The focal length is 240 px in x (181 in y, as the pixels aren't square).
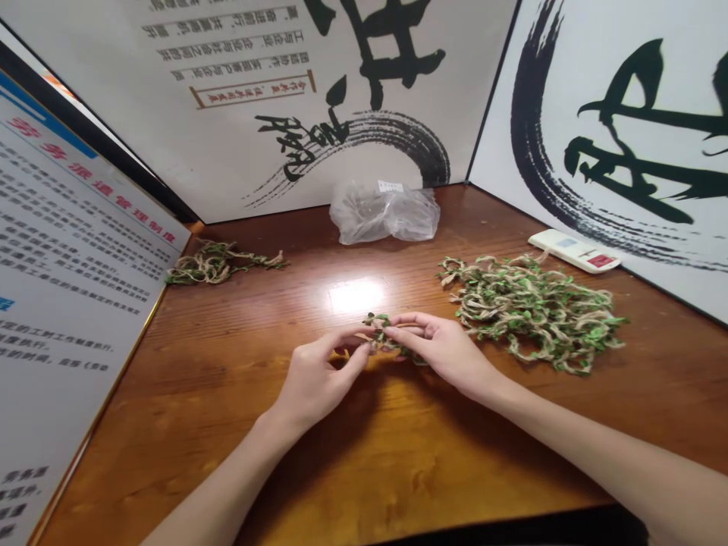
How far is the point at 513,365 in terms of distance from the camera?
0.288 meters

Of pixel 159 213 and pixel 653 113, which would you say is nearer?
pixel 653 113

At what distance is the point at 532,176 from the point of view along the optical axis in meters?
0.455

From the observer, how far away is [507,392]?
7.84 inches

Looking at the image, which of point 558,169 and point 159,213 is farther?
point 159,213

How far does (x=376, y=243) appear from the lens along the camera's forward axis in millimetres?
473

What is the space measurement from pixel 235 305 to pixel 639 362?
0.552 meters

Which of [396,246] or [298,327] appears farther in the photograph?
[396,246]

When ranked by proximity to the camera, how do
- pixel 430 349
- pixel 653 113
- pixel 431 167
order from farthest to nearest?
pixel 431 167
pixel 653 113
pixel 430 349

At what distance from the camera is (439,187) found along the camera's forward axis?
2.061 feet

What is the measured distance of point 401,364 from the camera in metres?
0.301

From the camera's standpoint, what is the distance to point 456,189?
0.613 m

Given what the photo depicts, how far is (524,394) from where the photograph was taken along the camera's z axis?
199 millimetres

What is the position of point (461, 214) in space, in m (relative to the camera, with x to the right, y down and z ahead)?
(0.212, -0.170, 0.524)

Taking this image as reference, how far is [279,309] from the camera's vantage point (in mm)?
381

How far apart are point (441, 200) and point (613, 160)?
0.301 m

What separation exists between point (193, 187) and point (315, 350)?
56.0 cm

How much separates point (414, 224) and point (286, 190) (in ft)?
1.077

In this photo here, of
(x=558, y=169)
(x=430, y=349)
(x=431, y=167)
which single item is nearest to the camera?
(x=430, y=349)

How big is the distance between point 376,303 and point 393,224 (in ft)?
0.643

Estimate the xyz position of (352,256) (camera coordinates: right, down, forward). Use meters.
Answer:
(-0.023, -0.044, 0.454)

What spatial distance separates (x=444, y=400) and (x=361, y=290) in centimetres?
21.5

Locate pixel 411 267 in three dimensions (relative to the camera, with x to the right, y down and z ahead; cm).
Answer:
(8.2, -1.3, 41.6)
